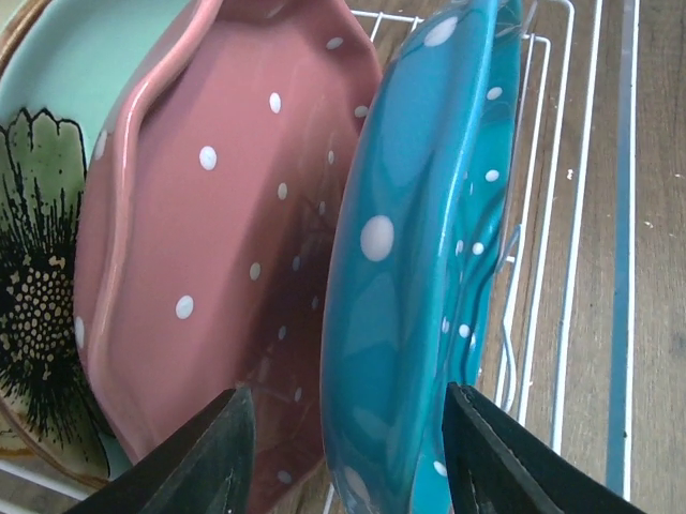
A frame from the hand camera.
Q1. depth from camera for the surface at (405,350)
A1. 7.5 cm

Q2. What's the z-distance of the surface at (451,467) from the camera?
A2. 9.0 cm

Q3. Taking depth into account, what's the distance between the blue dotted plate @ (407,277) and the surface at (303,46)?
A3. 12.2 cm

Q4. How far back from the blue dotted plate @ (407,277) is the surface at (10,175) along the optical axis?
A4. 2.3 cm

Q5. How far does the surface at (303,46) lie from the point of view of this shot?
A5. 15.8 cm

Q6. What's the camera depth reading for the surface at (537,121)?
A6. 31.2 cm

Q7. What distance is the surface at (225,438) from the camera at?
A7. 7.5 cm

